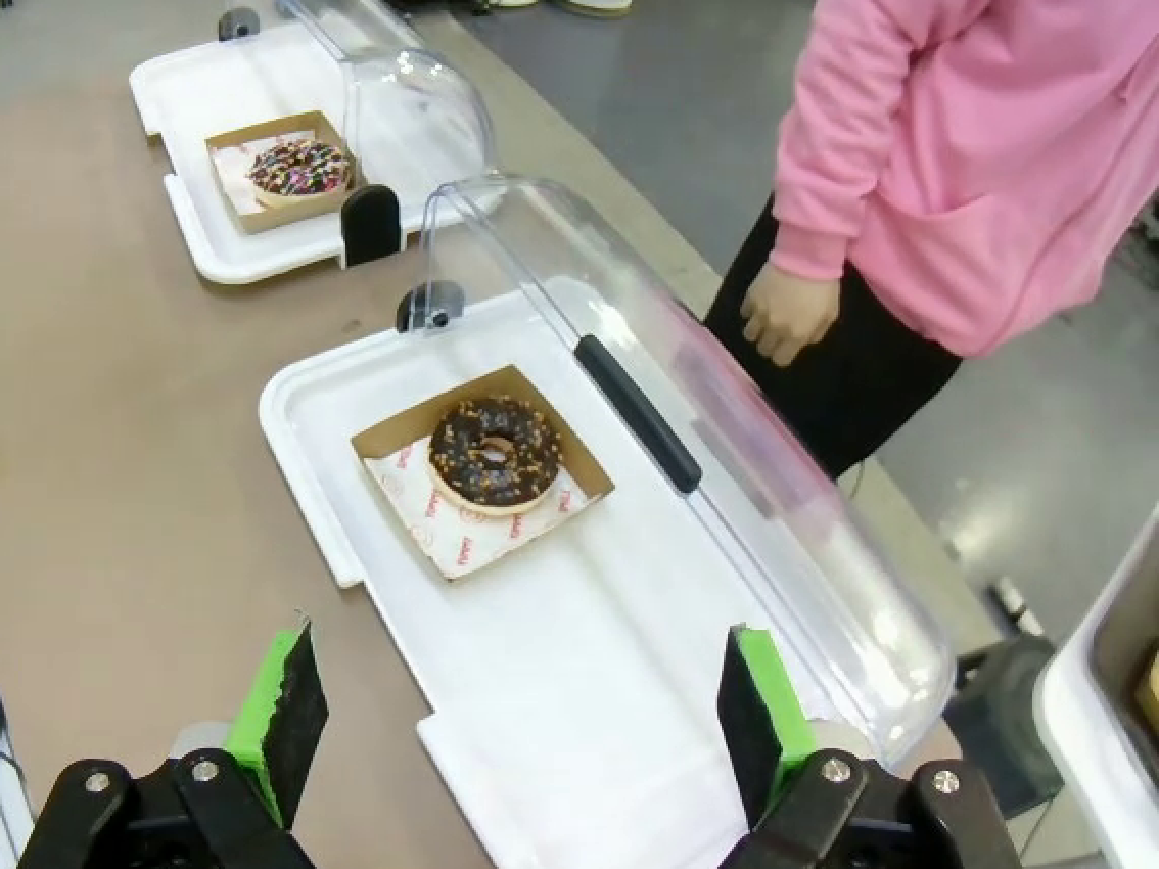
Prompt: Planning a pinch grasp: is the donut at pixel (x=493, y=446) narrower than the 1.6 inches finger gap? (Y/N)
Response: N.

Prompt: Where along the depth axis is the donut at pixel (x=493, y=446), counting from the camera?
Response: The distance from the camera to the donut at pixel (x=493, y=446) is 0.525 metres.

